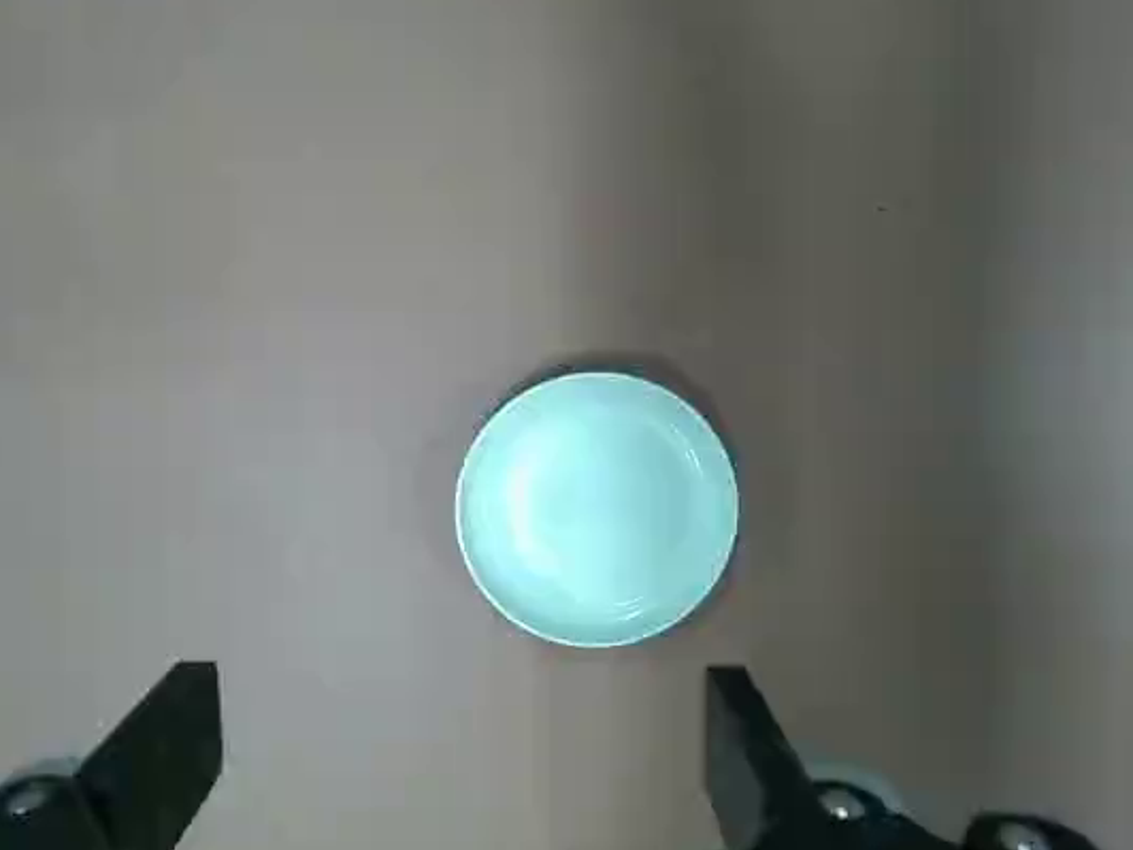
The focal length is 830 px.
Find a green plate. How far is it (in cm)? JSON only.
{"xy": [599, 493], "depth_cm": 60.4}
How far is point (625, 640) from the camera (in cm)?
60.0
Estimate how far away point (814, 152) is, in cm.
57.3
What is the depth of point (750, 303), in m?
0.586
